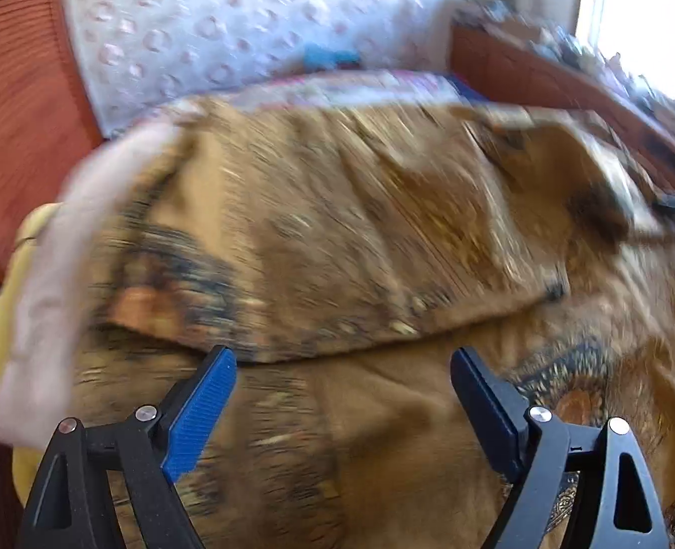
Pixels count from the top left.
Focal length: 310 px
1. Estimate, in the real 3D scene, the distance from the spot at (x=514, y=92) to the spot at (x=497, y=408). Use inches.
Roughly 70.3 inches in a straight line.
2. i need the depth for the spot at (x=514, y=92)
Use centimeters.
It's about 124.5 centimeters away.
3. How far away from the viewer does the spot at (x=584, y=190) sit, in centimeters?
Around 15.5 centimeters.
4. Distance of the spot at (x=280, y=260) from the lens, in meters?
I'd estimate 0.148 meters.
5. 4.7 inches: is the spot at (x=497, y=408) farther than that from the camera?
No
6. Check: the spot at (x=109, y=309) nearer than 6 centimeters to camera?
No
